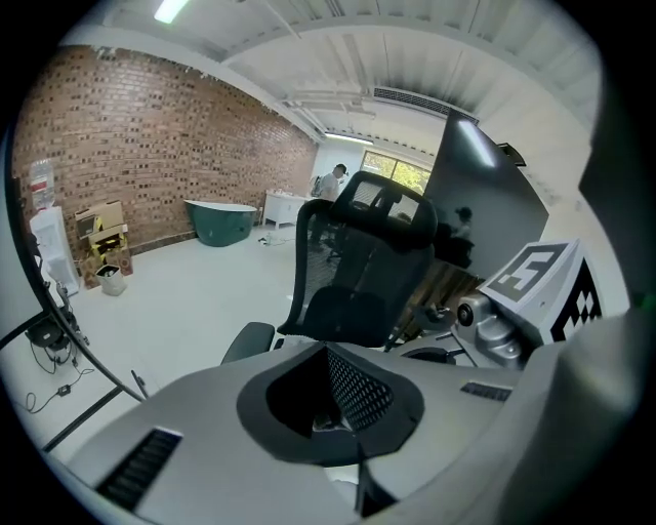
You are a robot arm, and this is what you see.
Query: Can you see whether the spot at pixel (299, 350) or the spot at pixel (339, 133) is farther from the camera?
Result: The spot at pixel (339, 133).
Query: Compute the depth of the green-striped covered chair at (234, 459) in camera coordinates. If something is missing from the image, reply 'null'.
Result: null
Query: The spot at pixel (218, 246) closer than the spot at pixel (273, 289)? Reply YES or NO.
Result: NO.
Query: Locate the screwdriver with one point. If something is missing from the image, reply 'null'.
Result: null
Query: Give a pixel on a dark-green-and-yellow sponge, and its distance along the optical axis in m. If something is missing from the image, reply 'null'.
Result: null
